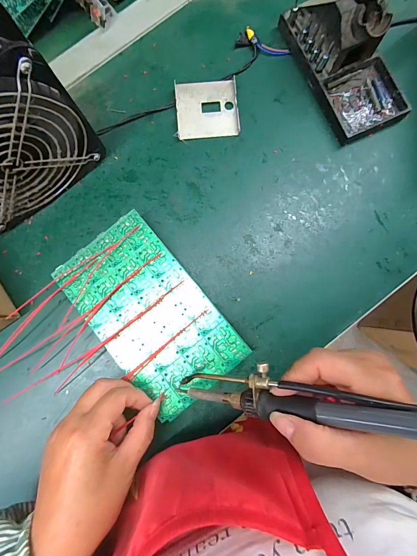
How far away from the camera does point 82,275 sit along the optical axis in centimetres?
29.2

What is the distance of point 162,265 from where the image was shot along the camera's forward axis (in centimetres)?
29.2

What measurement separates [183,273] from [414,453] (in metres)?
0.21

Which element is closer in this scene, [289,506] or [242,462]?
[289,506]

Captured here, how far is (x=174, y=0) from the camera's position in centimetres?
35.5

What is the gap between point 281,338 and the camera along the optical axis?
0.31 metres

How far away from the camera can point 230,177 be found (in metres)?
0.33

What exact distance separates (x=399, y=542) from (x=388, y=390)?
84 millimetres

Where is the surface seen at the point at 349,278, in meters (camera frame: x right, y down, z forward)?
(0.148, 0.000, 0.320)

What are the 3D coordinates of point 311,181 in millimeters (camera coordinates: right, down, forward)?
(113, -106, 329)

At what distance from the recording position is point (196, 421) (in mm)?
307

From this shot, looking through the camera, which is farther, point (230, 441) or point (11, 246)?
point (11, 246)

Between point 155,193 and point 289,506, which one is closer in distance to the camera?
point 289,506

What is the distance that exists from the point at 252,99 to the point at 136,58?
5.79 inches

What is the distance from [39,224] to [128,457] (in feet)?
0.82

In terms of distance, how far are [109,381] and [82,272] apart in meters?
0.11

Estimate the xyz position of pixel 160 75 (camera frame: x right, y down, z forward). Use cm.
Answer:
(-5.6, -23.6, 34.4)

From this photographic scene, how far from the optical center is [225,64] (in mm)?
342

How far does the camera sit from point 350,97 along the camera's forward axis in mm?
334

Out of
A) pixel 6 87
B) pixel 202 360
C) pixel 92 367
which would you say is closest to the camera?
pixel 6 87

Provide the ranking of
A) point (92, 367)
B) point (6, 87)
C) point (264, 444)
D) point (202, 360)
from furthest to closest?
point (92, 367)
point (202, 360)
point (264, 444)
point (6, 87)

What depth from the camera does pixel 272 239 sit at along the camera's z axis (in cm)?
32.2

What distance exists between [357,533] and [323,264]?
8.54 inches
